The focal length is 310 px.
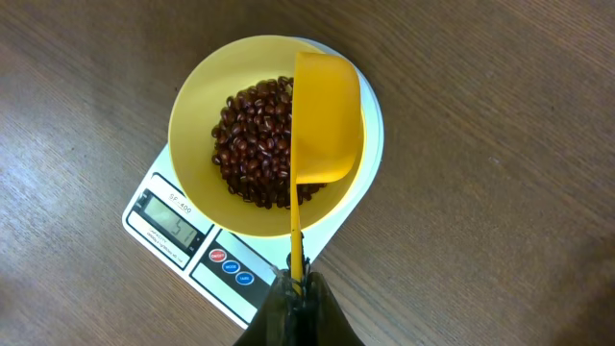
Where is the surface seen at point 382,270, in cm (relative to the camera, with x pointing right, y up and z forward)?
(6.4, -8.1, 25.7)

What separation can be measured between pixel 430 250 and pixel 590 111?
164 mm

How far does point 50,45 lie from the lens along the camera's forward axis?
0.30m

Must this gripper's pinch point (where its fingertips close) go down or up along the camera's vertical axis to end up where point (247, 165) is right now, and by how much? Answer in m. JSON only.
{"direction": "up", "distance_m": 0.040}

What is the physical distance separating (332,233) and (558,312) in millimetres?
187

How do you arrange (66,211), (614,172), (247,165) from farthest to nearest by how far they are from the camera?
(66,211)
(614,172)
(247,165)

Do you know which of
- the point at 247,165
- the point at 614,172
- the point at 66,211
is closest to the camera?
the point at 247,165

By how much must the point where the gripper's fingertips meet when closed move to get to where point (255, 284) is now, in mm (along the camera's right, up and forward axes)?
(-40, -54, 155)

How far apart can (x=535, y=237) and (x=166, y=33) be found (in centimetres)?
35.8

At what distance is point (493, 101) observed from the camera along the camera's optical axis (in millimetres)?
249

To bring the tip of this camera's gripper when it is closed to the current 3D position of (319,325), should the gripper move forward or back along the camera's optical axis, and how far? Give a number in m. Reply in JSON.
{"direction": "back", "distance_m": 0.033}

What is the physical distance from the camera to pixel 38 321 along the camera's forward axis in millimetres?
294

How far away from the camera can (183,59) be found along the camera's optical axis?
11.04 inches

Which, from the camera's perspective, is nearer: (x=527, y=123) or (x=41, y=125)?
(x=527, y=123)

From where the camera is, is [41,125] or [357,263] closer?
[357,263]

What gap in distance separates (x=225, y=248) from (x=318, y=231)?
7.7 cm

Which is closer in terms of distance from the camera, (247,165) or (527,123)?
(247,165)

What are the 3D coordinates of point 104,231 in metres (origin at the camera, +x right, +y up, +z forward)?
(-0.186, -0.054, 0.287)

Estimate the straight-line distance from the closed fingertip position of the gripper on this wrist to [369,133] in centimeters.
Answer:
14.9

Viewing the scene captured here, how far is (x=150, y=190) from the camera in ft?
0.86

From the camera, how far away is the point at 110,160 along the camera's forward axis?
0.29m

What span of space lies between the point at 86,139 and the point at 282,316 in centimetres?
30.8

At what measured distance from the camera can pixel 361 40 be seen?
262mm

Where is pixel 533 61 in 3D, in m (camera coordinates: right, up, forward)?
(0.182, 0.088, 0.246)

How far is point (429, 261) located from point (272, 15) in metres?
0.25

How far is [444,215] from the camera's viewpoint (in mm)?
252

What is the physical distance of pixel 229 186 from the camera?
8.78 inches
